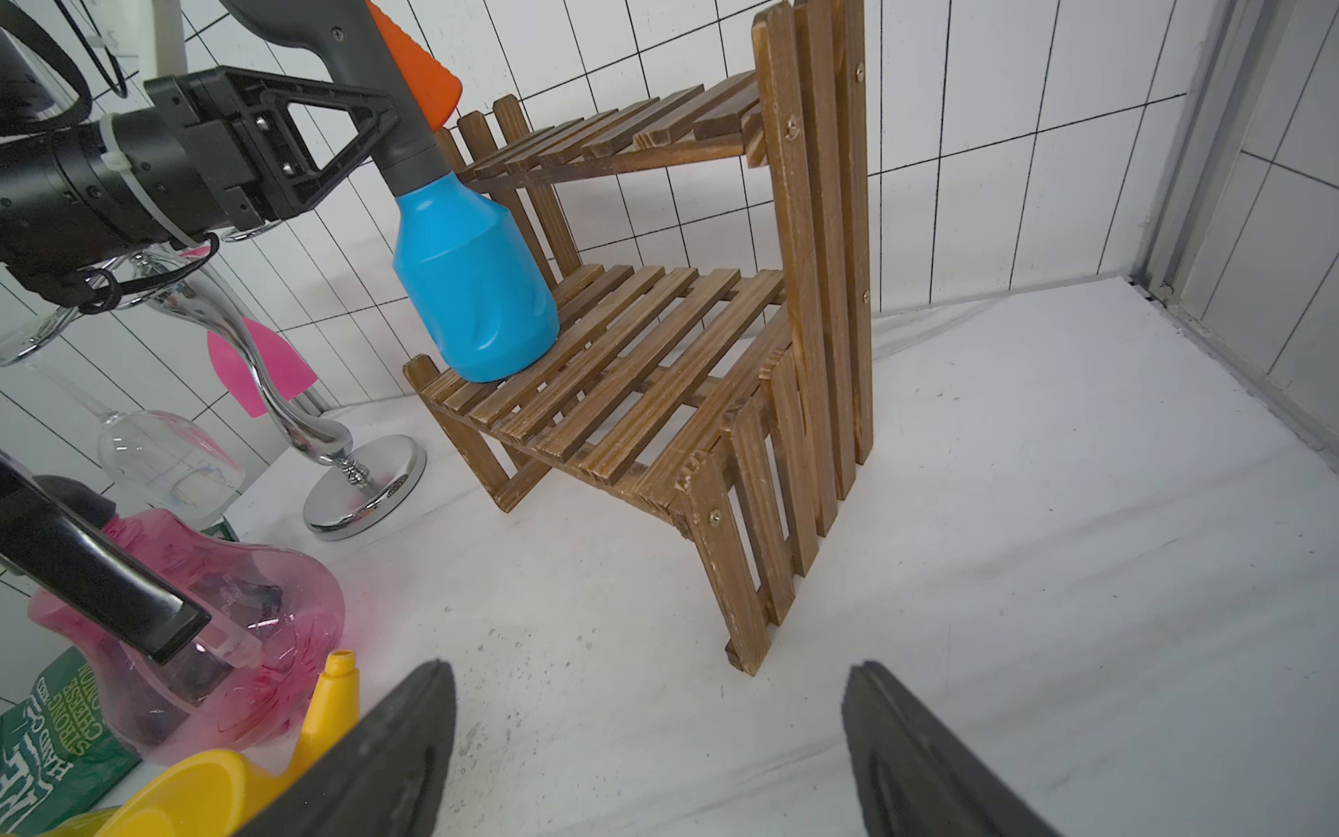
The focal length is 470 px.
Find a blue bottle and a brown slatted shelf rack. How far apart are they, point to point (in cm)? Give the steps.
Blue bottle: at (467, 268), depth ≈ 31.1 cm
Brown slatted shelf rack: at (653, 350), depth ≈ 32.9 cm
Difference in the image plane ≈ 13.2 cm
Depth difference = 32.9 − 31.1 = 1.8 cm
Total distance = √(difference in the image plane² + depth difference²) = √(13.2² + 1.8²) = 13.3 cm
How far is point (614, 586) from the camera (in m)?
0.38
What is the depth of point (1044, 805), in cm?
21.9
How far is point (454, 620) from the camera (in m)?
0.40
